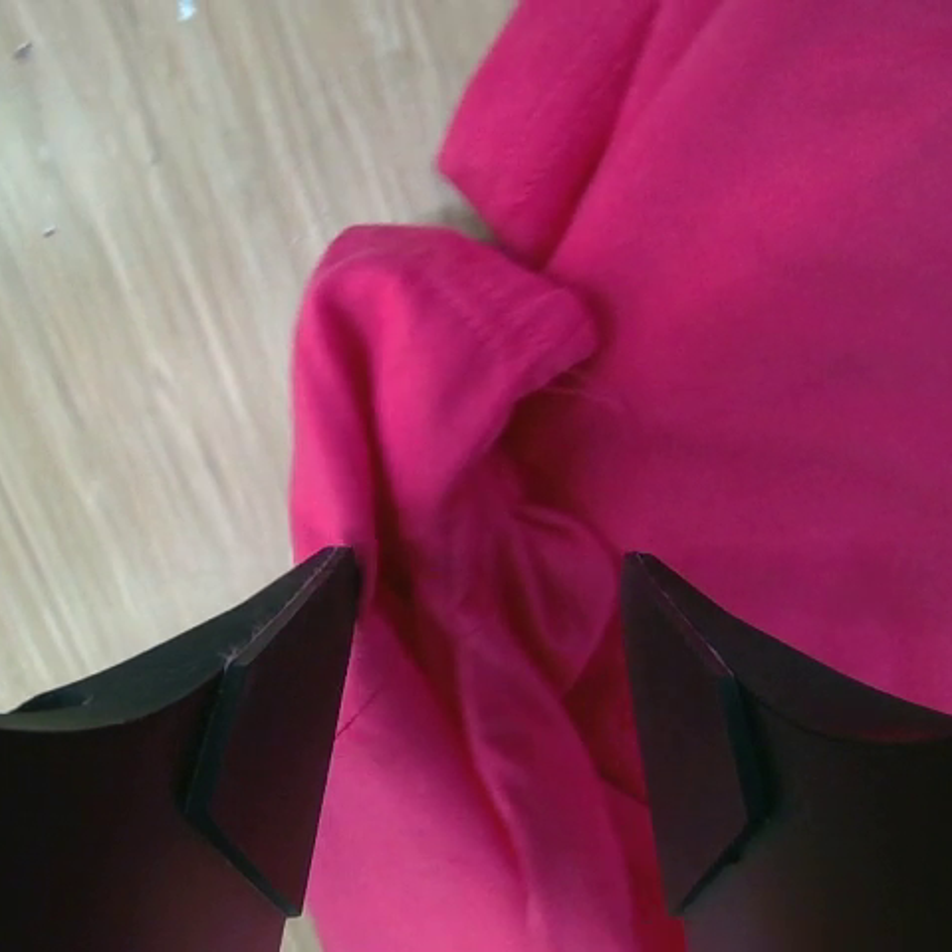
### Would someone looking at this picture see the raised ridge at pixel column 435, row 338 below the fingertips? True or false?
false

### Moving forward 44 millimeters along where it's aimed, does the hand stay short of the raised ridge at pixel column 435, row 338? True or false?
false

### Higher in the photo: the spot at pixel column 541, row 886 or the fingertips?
the fingertips

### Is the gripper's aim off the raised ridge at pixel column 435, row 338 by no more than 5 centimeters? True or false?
true

